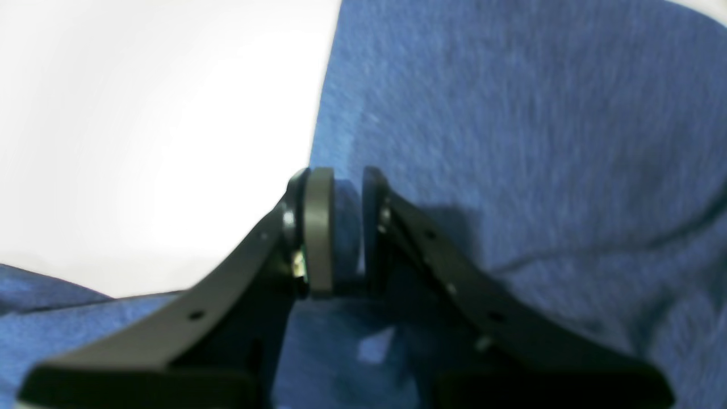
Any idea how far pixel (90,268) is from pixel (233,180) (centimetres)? 9 centimetres
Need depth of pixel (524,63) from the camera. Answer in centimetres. 13 centimetres
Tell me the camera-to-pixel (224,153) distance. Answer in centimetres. 15 centimetres
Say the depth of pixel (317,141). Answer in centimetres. 15 centimetres
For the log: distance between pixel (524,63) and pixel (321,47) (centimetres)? 9 centimetres
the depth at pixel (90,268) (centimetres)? 16 centimetres
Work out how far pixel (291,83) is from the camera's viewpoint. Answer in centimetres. 15 centimetres
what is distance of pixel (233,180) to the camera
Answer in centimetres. 15 centimetres
